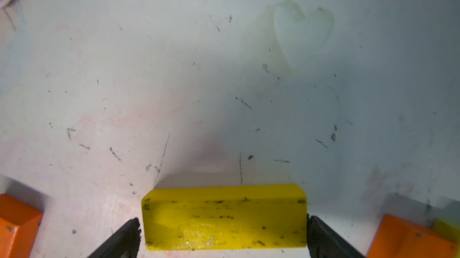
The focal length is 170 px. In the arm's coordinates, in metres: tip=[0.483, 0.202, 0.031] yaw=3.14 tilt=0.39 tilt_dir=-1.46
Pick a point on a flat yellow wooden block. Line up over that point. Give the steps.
Flat yellow wooden block: pixel (222, 207)
Spot straight below the gripper: (219, 225)
Gap right in the picture ≈ 0.002 m
Gap up in the picture ≈ 0.012 m
Picture right, in the arm's axes = (cos(yaw), sin(yaw)) = (cos(3.14), sin(3.14)) = (-1.000, 0.002)
Picture up, in the arm's axes = (-sin(yaw), cos(yaw)) = (-0.002, -1.000)
Move = gap right × picture right + gap up × picture up = 0.002 × (-1.000, 0.002) + 0.012 × (-0.002, -1.000) = (-0.002, -0.012) m
New position = tip + move = (0.483, 0.202) + (-0.002, -0.012) = (0.481, 0.190) m
Distance to move = √((-0.002)² + (-0.012)²) = 0.012 m
Already lined up (within 0.02 m)? 0.012 < 0.02, so yes
